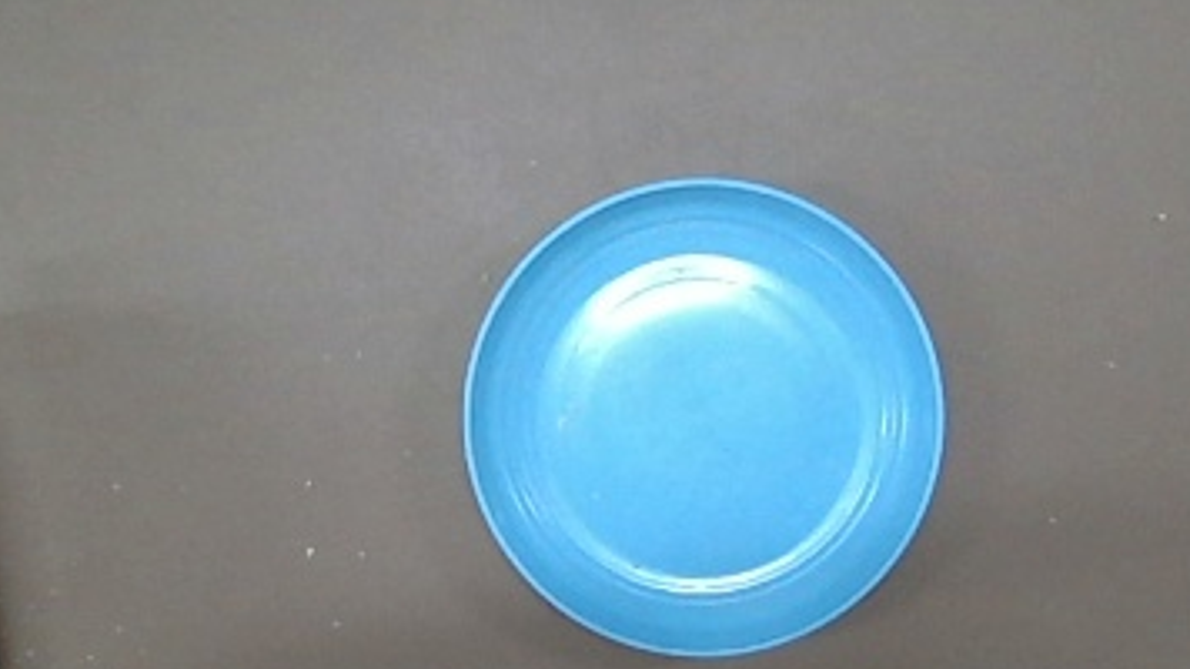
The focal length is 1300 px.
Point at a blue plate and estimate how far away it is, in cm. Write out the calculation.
Pixel: (703, 406)
Endpoints: (466, 418), (944, 418)
Size in the image = 944 - 466 = 478 px
Actual size: about 19.9 cm
Depth = focal length * actual size / size in the image = 1300 * 19.9 / 478 = 54.1 cm
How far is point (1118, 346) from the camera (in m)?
0.555
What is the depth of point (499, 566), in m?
0.566
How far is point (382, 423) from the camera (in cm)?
56.7
